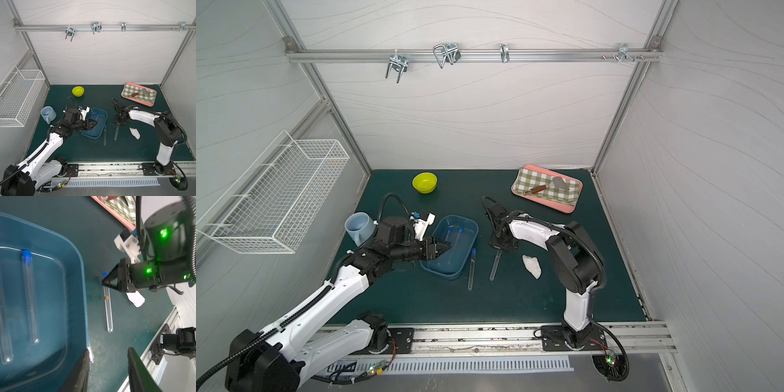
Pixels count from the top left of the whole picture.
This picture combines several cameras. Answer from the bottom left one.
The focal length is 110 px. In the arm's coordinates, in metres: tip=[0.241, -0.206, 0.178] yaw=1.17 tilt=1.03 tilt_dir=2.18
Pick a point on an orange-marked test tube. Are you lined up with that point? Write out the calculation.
Orange-marked test tube: pixel (108, 307)
Spot straight below the gripper: (50, 344)
Offset right in the picture ≈ 0.145 m
Offset up in the picture ≈ 0.090 m
Picture right, in the arm's axes = (cos(yaw), sin(yaw)) = (cos(1.17), sin(1.17)) = (0.390, 0.921)
Picture up, in the arm's axes = (-sin(yaw), cos(yaw)) = (-0.921, 0.390)
Move = offset right * picture right + offset up * picture up = 0.145 * (0.390, 0.921) + 0.090 * (-0.921, 0.390) = (-0.026, 0.169) m
Goal = tip + move = (0.241, -0.206) + (-0.026, 0.169) = (0.215, -0.037) m
Length of the move = sqrt((-0.026)^2 + 0.169^2) = 0.171 m
Lined up (within 0.02 m)? 0.171 >= 0.02, so no
